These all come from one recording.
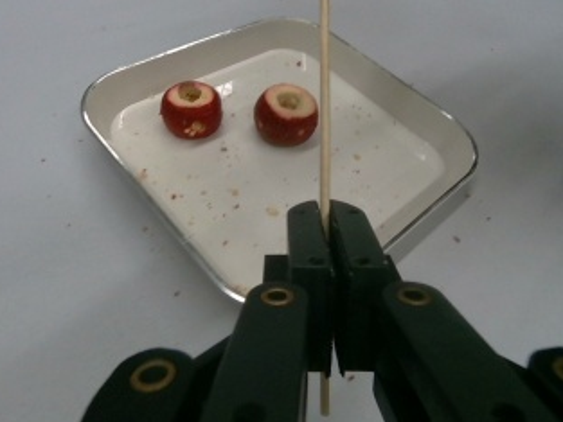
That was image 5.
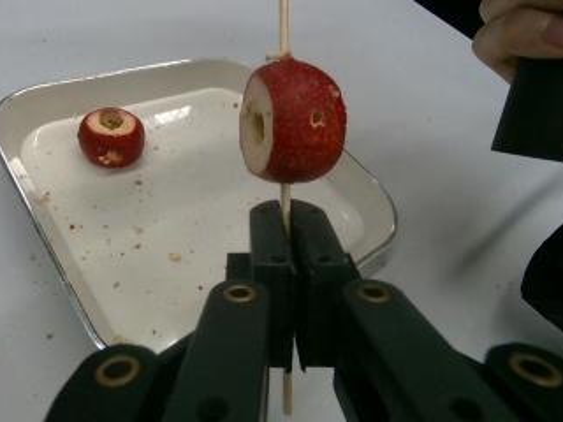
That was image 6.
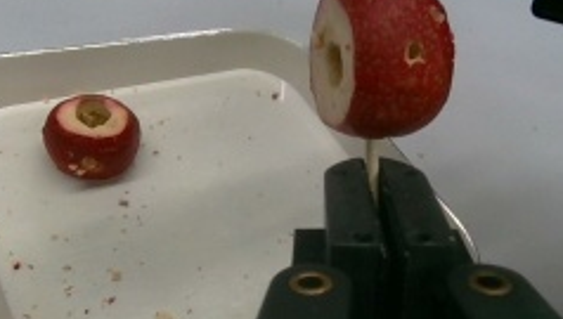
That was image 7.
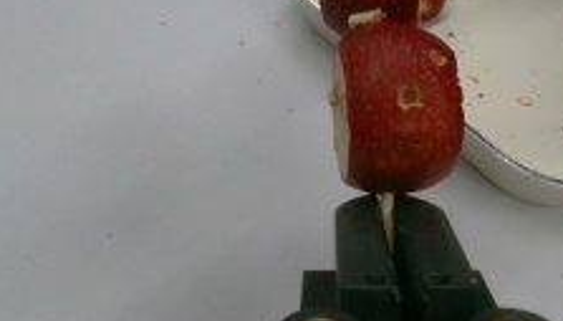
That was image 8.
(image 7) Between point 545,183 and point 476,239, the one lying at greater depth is point 545,183.
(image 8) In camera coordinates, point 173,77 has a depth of 0.203 m.
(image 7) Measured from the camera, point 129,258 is 0.160 m away.
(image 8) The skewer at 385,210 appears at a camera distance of 0.088 m.
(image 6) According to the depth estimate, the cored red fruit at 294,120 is 0.077 m from the camera.
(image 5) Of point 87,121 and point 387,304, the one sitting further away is point 87,121.
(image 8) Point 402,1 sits 0.089 m from the camera.
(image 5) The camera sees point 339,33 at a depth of 0.274 m.
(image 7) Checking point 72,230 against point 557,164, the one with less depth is point 72,230.
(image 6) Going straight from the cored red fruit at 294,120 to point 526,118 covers 0.102 m.
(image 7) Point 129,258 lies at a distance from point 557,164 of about 0.224 m.
